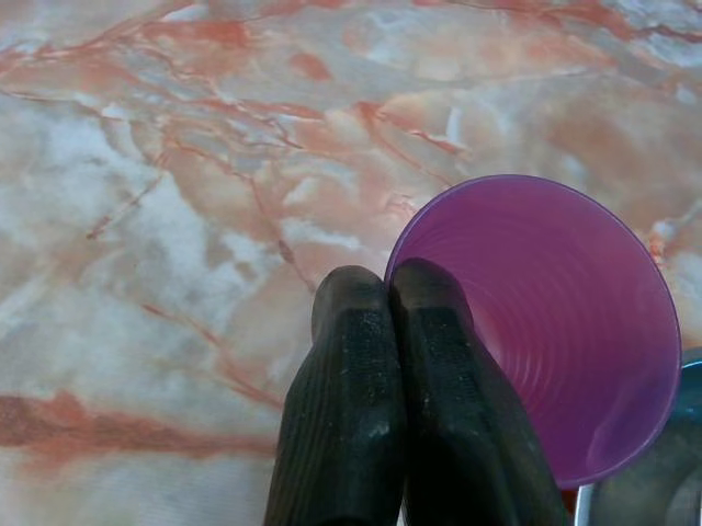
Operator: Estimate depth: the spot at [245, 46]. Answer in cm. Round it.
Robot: 26 cm
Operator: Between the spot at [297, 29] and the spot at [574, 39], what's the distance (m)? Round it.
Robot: 0.21 m
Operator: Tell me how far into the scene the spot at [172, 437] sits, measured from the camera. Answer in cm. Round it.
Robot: 16 cm
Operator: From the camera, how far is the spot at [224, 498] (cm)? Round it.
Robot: 15 cm
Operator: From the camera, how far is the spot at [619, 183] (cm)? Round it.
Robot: 27 cm
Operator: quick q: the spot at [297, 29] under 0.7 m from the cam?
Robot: Yes
